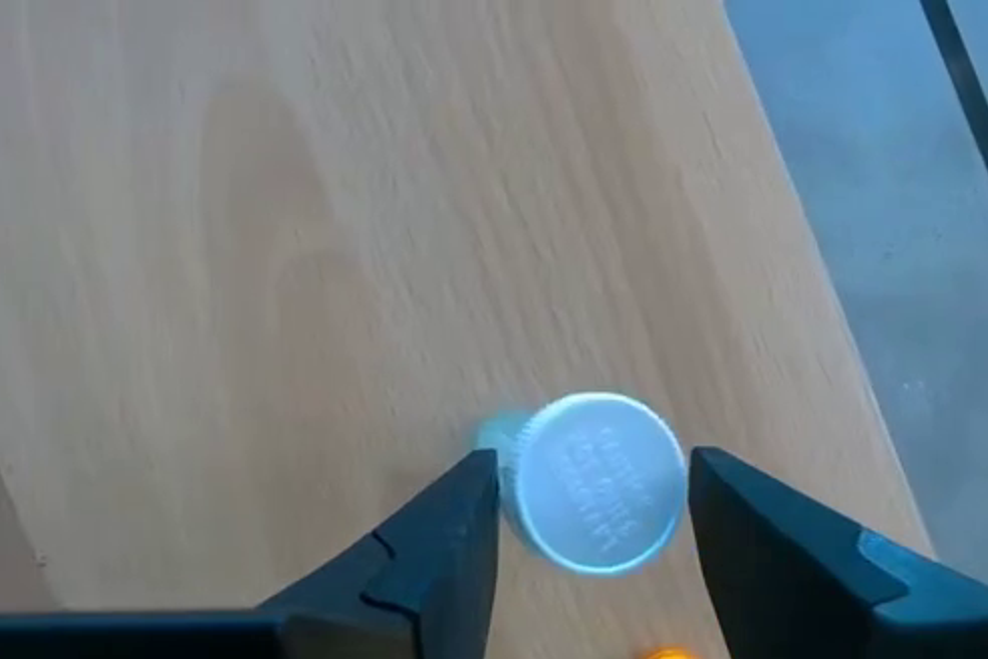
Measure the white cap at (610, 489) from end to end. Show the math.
Physical span ~ 2.8 cm
Endpoints: (516, 442), (676, 522)
Apparent span = sqrt((676 - 516)**2 + (522 - 442)**2) = 179 px
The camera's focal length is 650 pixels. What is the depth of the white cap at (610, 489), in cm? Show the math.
Depth = focal length * physical span / apparent span = 650 * 2.8 / 179 = 10.2 cm
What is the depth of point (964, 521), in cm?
137.3
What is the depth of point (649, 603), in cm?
15.5
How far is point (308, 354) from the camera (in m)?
0.141
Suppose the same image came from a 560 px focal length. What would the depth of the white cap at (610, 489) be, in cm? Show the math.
Depth = focal length * physical span / apparent span = 560 * 2.8 / 179 = 8.8 cm
